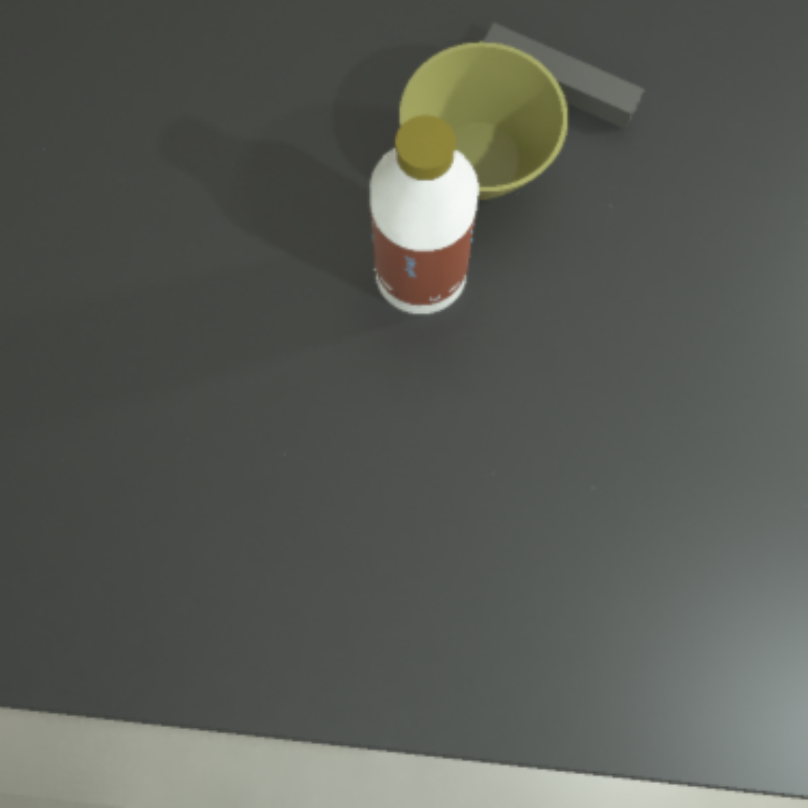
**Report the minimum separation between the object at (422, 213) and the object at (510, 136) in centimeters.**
about 0.7 centimeters

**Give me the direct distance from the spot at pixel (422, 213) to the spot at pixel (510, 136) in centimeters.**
about 18.5 centimeters

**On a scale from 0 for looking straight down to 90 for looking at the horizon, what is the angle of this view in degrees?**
about 16 degrees

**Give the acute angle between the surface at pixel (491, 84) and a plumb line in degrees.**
about 22 degrees

